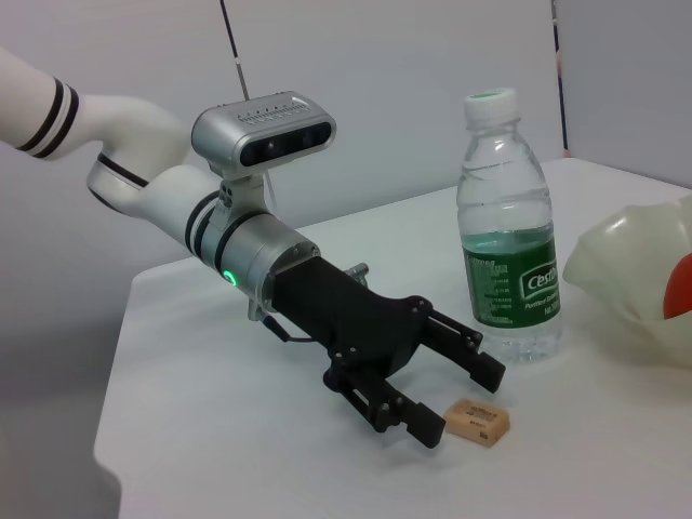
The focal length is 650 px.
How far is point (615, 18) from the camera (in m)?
0.729
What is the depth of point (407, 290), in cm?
59.6
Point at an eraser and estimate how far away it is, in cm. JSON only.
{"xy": [478, 423], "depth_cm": 37.5}
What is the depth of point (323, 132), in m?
0.423
